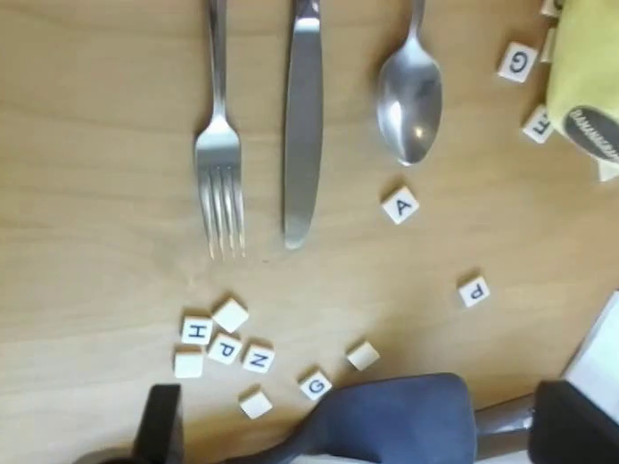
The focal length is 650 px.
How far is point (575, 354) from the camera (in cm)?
54.6
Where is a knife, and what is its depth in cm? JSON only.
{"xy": [302, 95], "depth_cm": 37.7}
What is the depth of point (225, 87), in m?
0.37
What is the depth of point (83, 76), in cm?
35.3
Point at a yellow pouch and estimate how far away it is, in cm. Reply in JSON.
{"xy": [615, 110], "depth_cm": 38.0}
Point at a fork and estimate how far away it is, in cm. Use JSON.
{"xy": [216, 145], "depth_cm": 38.3}
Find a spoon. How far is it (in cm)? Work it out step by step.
Pixel: (409, 87)
Edge pixels: (377, 82), (441, 82)
Span in pixels = 441 - 377 = 64 px
Physical span ≈ 3.8 cm
Distance from the camera = focal length × physical span / span in pixels = 650 × 3.8 / 64 = 38.6 cm
